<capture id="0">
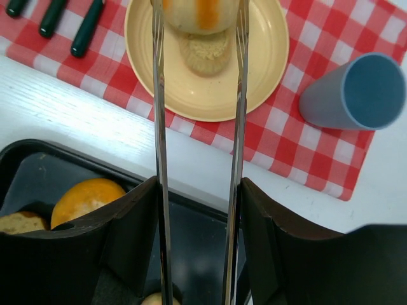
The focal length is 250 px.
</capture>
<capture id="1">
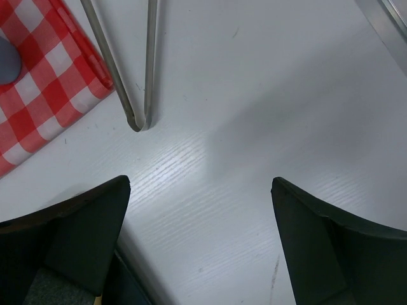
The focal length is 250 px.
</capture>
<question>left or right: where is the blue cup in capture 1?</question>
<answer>left</answer>
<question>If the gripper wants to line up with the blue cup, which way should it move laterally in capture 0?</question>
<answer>right</answer>
